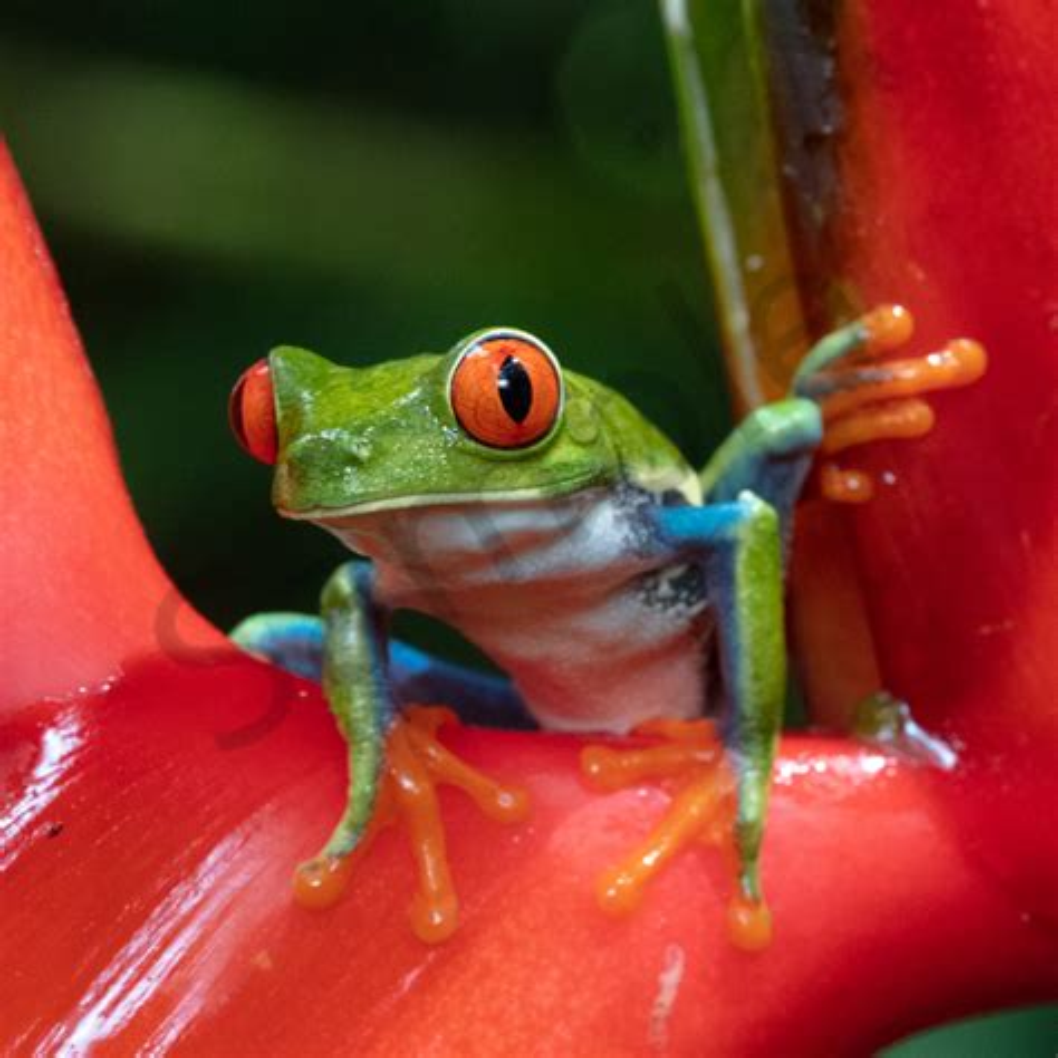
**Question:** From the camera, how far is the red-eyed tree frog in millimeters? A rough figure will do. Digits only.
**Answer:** 196

